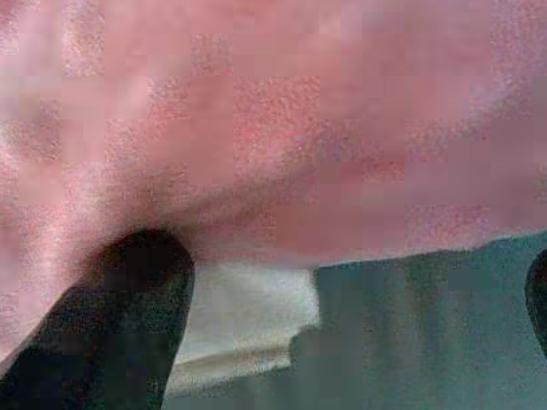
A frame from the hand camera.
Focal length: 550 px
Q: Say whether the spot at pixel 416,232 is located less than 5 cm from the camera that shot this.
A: No.
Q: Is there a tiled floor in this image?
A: No.
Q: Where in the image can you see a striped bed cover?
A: Not found.
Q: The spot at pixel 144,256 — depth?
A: Around 8.4 cm.
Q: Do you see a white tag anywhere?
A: Yes.
